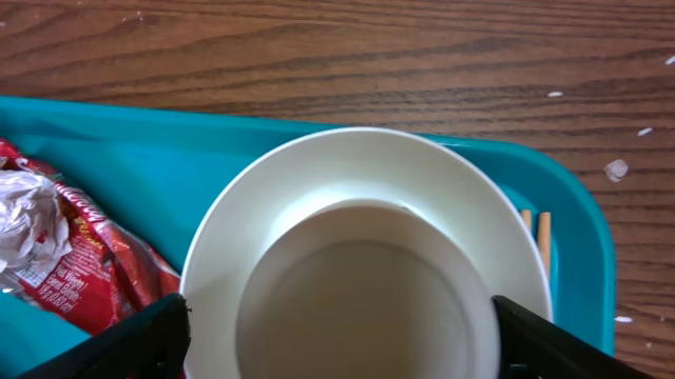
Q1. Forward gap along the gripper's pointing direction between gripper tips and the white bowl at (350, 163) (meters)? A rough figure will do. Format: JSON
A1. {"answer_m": 0.04}

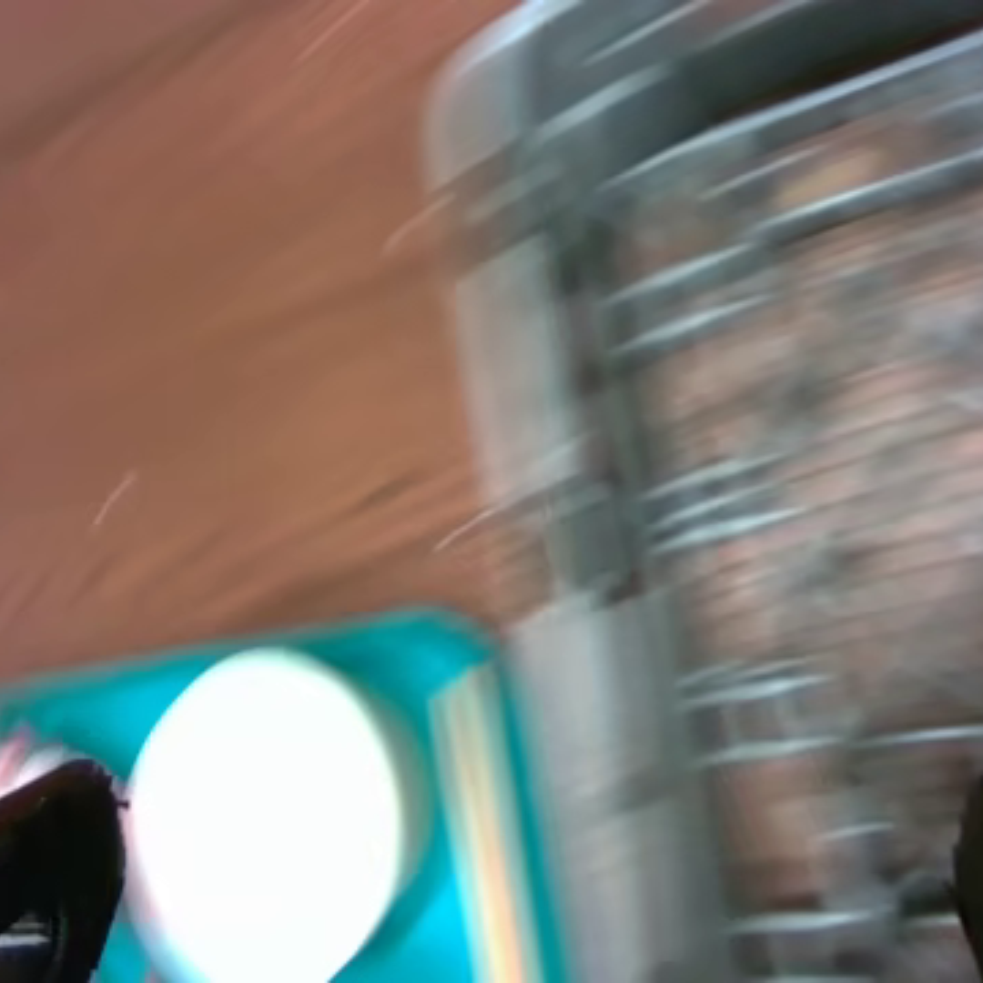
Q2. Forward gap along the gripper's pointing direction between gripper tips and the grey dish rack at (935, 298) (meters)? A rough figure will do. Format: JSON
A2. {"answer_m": 0.21}

